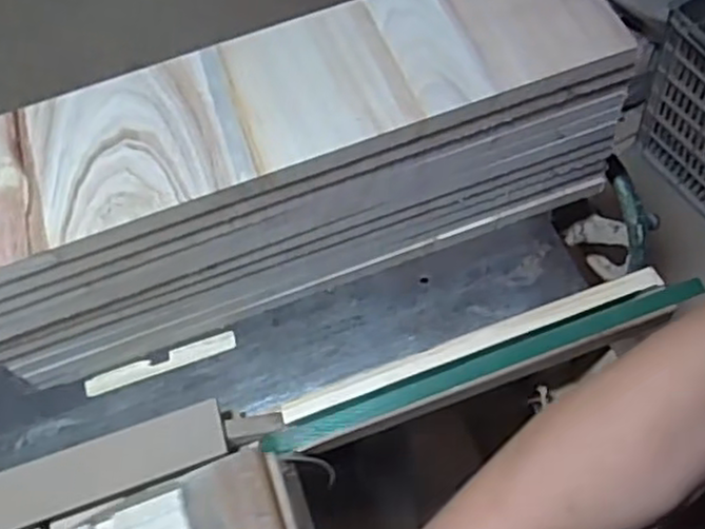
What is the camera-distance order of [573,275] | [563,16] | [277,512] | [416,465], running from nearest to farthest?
[277,512], [563,16], [573,275], [416,465]

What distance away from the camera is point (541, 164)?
0.665 metres

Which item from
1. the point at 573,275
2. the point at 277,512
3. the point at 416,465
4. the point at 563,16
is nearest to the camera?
the point at 277,512

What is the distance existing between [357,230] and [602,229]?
12.33 inches

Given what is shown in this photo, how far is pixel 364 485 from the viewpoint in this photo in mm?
1071

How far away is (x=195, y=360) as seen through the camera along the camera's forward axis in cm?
70.0

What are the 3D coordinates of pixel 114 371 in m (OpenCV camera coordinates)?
(-0.218, 0.098, 0.701)

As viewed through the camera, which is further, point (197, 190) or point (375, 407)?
point (375, 407)

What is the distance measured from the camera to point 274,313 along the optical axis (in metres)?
0.708

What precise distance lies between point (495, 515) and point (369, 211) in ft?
0.938

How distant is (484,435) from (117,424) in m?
0.600

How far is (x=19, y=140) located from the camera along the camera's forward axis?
0.579m

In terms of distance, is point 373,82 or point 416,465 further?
point 416,465

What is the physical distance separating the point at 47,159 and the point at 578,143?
1.425ft

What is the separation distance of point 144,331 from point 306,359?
14.4 cm

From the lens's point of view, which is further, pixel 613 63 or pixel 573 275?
pixel 573 275

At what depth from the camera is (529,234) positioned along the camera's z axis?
72.0 cm

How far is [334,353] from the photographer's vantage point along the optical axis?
0.684 metres

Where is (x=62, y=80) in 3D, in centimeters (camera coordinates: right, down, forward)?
(-74.1, -47.1, 195.7)

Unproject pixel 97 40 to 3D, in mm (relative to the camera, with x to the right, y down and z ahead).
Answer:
(-671, -591, 2010)

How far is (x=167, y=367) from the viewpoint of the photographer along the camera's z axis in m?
0.701

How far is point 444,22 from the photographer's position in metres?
0.585

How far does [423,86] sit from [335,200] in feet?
0.371
